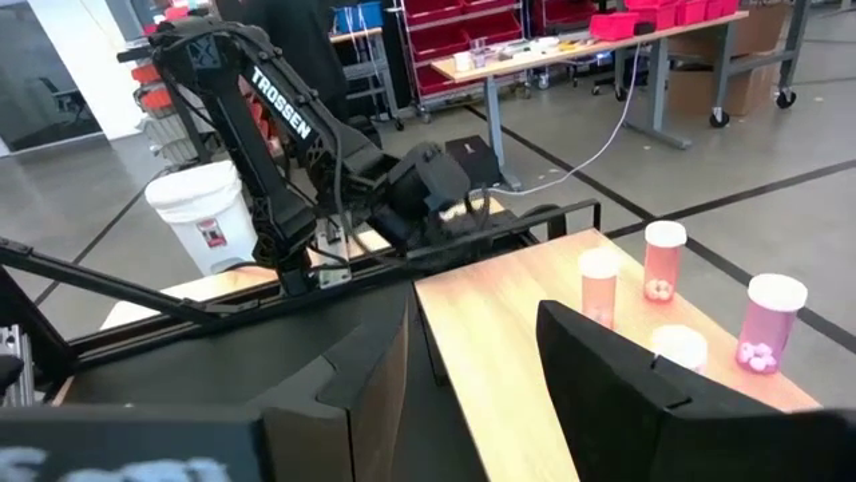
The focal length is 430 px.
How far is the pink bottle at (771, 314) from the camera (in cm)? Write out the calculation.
Physical span ~ 6.5 cm
Endpoints: (757, 373), (782, 274)
Apparent span = sqrt((782 - 757)**2 + (373 - 274)**2) = 102 px
Depth = focal length * physical span / apparent span = 430 * 6.5 / 102 = 27.4 cm
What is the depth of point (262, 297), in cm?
70.2
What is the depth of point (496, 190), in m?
2.837
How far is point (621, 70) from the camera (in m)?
3.846
